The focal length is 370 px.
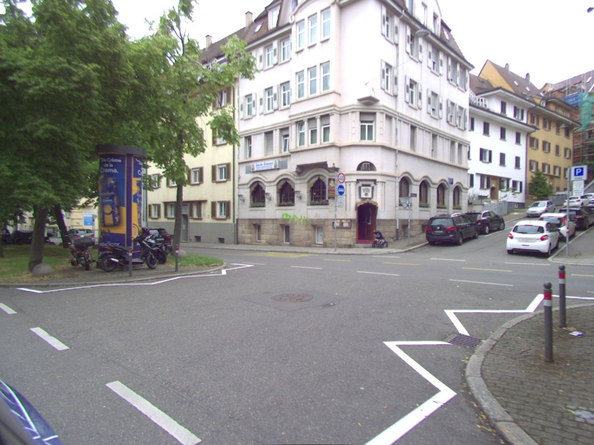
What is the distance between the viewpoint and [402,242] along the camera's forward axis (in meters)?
21.0

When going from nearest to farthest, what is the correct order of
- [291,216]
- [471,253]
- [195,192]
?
[471,253], [291,216], [195,192]

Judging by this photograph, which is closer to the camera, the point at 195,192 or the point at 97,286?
the point at 97,286

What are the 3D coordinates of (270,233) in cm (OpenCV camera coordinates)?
(-184, 76, 2611)

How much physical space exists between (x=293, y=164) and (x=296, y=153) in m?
0.77

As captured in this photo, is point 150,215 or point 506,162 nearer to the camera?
point 150,215

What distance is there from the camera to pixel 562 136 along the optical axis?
5546cm

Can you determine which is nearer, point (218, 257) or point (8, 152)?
point (8, 152)

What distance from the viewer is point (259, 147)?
2741 centimetres

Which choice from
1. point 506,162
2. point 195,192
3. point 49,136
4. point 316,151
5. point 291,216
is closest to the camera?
point 49,136

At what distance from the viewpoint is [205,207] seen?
31.6 meters

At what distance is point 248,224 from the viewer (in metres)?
27.7

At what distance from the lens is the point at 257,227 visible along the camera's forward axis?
27.0m

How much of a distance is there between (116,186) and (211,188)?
18.3 metres

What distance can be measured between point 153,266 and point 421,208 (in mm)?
18959

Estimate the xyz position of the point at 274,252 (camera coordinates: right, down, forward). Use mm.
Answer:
(-1373, 1854, 23709)

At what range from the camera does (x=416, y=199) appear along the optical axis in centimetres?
2684

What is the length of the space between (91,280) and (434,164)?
23836mm

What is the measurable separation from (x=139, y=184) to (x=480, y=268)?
16.5 metres

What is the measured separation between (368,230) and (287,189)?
639cm

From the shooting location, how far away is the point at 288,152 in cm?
2404

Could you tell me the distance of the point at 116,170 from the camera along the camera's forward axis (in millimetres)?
12960

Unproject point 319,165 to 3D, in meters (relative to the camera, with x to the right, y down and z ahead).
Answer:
(1.41, -3.35, 22.28)
